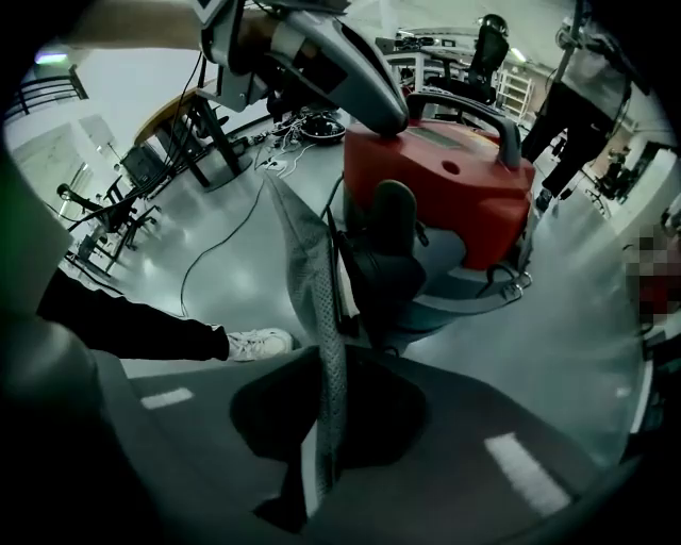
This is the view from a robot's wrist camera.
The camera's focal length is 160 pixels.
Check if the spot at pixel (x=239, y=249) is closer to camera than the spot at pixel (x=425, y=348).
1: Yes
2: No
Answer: 2
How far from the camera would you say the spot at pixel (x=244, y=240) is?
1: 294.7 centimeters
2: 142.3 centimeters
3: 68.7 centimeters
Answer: 3
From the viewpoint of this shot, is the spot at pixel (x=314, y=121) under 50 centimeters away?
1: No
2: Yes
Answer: 1
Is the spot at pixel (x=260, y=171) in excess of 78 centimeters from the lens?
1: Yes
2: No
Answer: 1
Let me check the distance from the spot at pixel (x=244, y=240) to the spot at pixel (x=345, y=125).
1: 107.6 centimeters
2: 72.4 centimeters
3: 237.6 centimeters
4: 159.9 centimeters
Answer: 4
